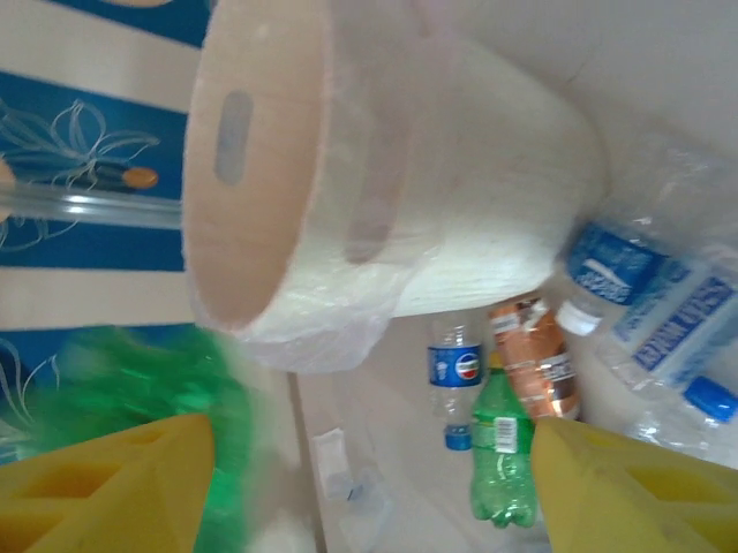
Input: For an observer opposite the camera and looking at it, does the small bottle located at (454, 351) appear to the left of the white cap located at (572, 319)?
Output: No.
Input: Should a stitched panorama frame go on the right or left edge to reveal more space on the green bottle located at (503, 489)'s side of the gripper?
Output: Right.
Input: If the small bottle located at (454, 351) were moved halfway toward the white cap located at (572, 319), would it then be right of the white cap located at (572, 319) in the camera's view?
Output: No.
